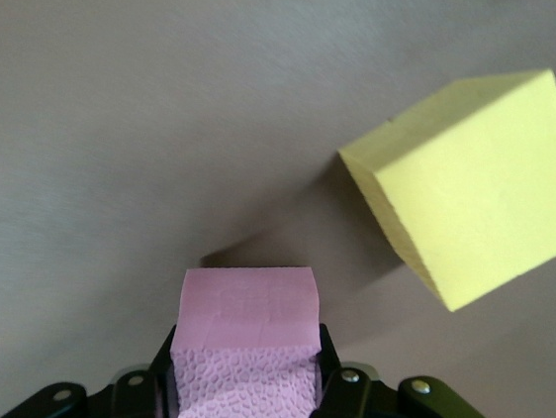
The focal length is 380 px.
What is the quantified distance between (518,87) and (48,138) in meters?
0.187

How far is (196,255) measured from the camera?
190 millimetres

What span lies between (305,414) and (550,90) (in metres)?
0.133

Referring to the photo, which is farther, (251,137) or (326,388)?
(251,137)

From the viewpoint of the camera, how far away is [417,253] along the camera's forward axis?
13.2 centimetres

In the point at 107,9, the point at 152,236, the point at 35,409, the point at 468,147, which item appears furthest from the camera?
the point at 152,236

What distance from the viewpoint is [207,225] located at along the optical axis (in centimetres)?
18.6

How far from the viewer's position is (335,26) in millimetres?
165

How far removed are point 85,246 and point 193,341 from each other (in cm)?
8.8

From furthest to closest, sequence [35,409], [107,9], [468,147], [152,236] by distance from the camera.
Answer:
1. [152,236]
2. [107,9]
3. [468,147]
4. [35,409]

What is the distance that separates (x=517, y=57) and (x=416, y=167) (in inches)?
3.90

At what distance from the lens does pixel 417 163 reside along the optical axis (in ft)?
0.403

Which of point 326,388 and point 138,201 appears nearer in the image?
point 326,388

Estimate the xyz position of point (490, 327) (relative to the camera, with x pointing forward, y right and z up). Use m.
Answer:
(0.209, 0.116, -0.065)

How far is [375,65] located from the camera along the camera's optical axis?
0.559 ft

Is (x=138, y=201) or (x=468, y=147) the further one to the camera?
(x=138, y=201)

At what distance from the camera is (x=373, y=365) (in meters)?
0.212

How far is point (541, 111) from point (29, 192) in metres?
0.209

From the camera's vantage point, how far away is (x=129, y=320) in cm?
19.7

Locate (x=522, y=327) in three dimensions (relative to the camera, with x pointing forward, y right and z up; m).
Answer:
(0.210, 0.135, -0.065)

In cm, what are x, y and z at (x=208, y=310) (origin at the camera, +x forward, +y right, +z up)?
(14.6, -2.7, -3.9)

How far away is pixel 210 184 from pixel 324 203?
5.5 cm

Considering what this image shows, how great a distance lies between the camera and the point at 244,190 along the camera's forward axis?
182mm
